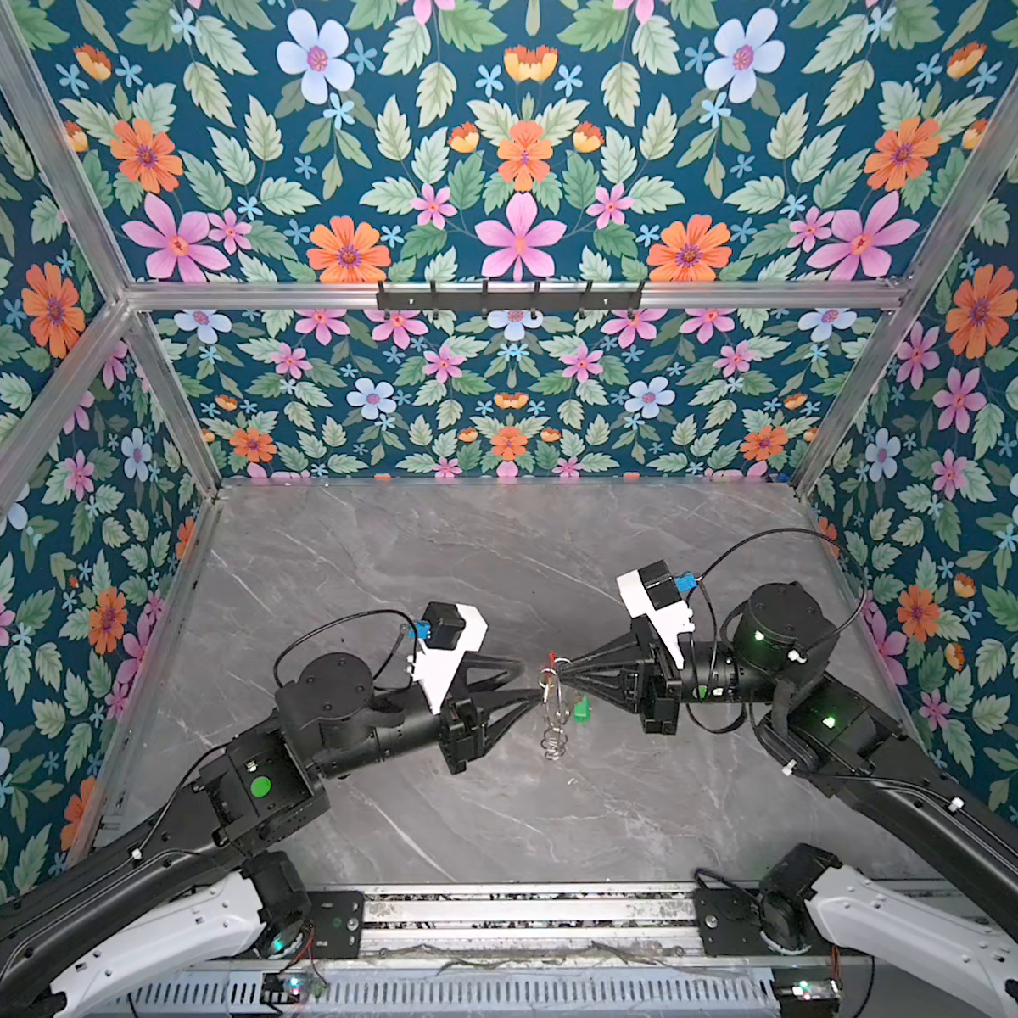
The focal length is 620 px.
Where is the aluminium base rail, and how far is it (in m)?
(618, 923), 0.771 m
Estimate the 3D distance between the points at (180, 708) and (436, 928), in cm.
48.9
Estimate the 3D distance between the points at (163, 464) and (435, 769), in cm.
72.8
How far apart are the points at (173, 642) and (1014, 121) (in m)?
1.376
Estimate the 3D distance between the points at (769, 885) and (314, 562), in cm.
82.2
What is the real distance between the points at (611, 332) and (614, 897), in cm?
83.0
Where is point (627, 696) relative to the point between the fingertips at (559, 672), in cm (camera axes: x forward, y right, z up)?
-1.4, 6.1, -1.9
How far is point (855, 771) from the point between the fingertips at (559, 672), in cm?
24.8
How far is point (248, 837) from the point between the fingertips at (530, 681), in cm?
27.3
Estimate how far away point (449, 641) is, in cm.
51.7
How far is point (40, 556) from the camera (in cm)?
80.5
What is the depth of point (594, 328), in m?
1.021
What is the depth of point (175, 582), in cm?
114.5
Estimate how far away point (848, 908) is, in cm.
60.3
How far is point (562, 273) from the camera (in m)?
0.943
